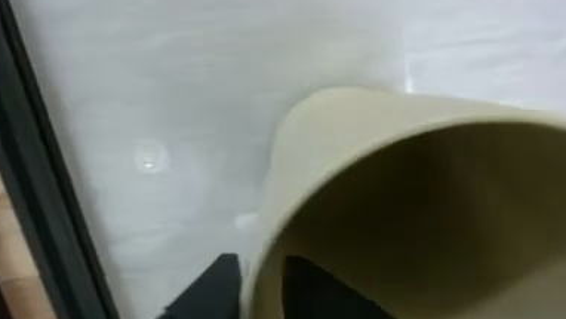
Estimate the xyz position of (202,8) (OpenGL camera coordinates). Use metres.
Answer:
(-0.033, 0.061, -0.196)

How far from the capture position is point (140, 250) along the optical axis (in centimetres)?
21.6

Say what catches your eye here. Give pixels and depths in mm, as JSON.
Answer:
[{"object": "black frame rail", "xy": [15, 143], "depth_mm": 191}]

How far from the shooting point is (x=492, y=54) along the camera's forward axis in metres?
0.21

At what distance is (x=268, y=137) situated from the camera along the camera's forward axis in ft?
0.68

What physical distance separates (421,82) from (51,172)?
159 millimetres

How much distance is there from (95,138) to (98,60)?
34 millimetres

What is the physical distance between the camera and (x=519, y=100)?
0.21m

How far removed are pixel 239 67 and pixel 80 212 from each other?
0.317ft

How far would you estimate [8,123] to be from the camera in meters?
0.19

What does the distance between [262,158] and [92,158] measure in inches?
2.99

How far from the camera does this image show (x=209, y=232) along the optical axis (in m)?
0.22

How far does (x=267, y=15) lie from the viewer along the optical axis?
19.8cm

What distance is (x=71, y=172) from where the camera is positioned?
208mm

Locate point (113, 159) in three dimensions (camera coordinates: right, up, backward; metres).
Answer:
(-0.076, 0.000, -0.207)
